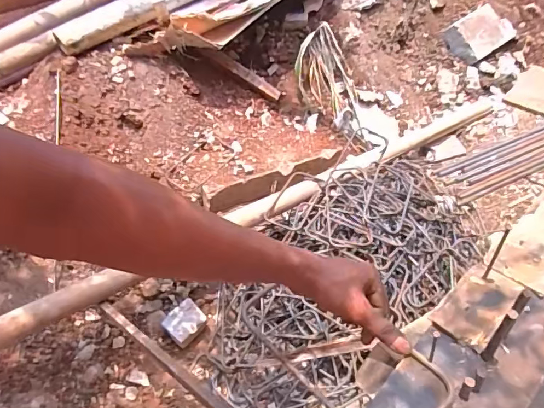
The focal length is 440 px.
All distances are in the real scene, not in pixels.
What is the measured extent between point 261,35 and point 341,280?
1.63 meters

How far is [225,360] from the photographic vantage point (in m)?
1.23

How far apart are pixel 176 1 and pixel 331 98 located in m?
0.74

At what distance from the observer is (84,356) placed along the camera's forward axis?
45.55 inches

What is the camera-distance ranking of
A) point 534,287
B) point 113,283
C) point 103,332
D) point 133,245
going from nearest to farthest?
point 133,245
point 534,287
point 113,283
point 103,332

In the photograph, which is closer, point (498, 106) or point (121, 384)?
point (121, 384)

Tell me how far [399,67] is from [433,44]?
0.28 m

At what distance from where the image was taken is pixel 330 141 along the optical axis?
177.0 cm

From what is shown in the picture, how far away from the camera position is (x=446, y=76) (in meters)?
2.19

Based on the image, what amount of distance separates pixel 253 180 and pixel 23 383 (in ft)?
2.88

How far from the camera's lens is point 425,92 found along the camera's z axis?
2.14 m

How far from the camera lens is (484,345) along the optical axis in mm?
487

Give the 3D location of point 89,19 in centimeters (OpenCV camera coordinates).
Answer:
(-63.5, -64.1, 152.6)

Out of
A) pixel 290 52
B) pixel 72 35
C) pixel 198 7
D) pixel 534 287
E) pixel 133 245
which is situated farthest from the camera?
pixel 290 52

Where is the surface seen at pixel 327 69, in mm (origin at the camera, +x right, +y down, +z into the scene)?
(240, -585, 1910)

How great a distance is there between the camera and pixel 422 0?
2.28 metres

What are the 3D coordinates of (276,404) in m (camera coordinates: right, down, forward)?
(0.011, 0.534, 1.163)

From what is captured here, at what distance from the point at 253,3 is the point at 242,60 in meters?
0.23

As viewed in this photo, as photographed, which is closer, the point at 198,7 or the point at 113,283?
the point at 113,283

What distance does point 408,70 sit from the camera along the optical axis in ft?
7.05

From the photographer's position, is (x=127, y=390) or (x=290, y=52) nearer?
(x=127, y=390)

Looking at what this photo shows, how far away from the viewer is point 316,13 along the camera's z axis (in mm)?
1932

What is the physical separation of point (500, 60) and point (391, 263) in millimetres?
1578
